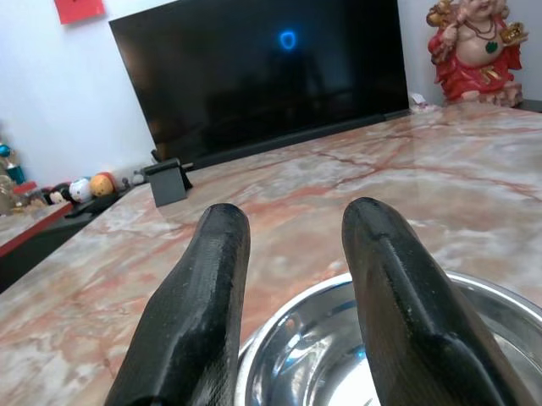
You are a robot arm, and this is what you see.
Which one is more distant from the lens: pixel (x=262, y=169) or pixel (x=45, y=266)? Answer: pixel (x=262, y=169)
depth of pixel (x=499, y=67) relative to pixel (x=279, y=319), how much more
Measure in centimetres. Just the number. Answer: 104.8
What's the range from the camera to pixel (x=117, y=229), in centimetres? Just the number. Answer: 60.7
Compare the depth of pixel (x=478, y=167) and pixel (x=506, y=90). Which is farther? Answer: pixel (x=506, y=90)
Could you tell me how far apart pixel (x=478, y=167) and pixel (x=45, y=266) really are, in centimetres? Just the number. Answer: 64.1
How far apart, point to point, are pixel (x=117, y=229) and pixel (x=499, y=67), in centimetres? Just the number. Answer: 138.2
